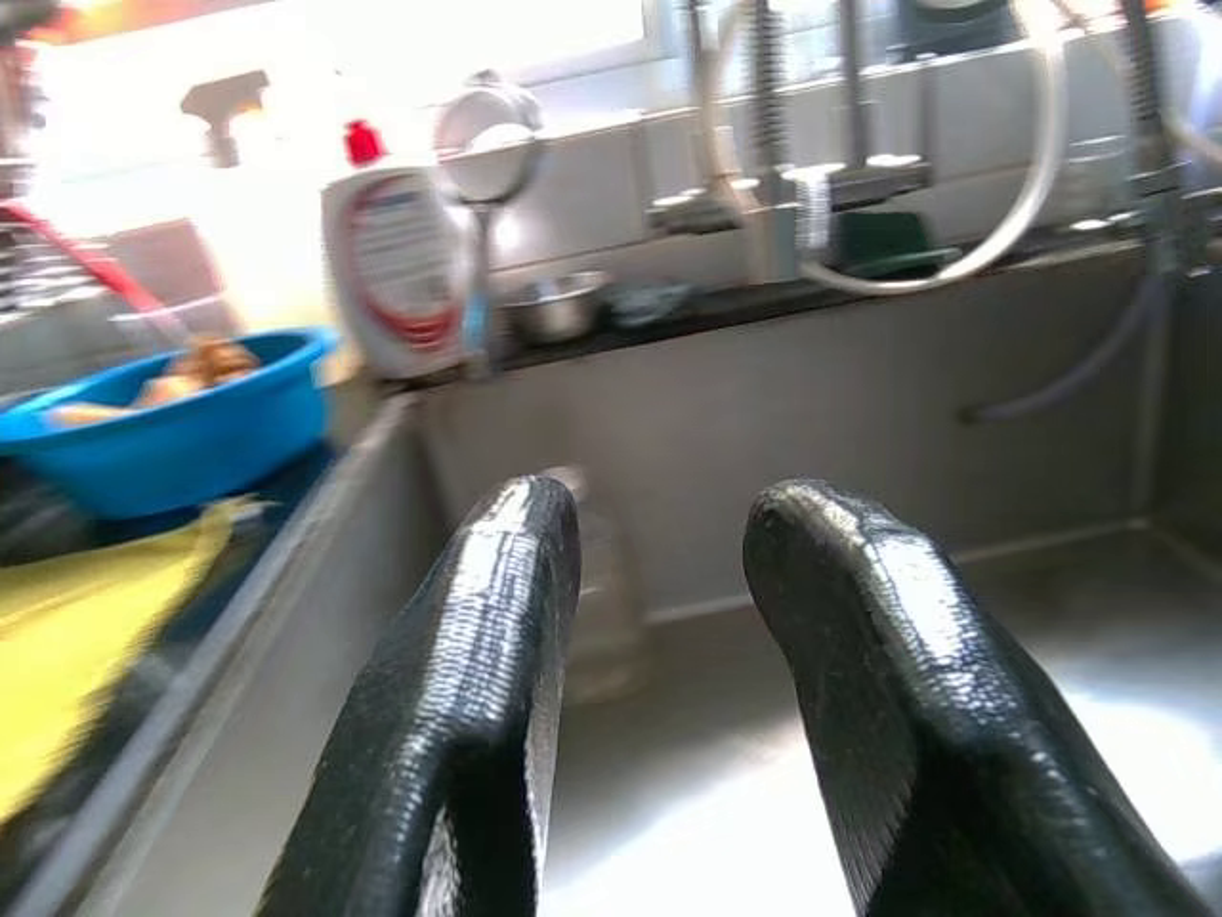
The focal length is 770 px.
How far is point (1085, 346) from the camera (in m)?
0.541
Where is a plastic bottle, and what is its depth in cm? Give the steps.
Position in the image: (392, 243)
Endpoints: (373, 129), (414, 374)
Apparent size = √((414 − 373)² + (374 − 129)²) = 248 px
True size ≈ 15.6 cm
Distance = focal length × true size / apparent size = 770 × 15.6 / 248 = 48.4 cm
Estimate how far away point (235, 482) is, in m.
0.372
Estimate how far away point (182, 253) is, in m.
0.527
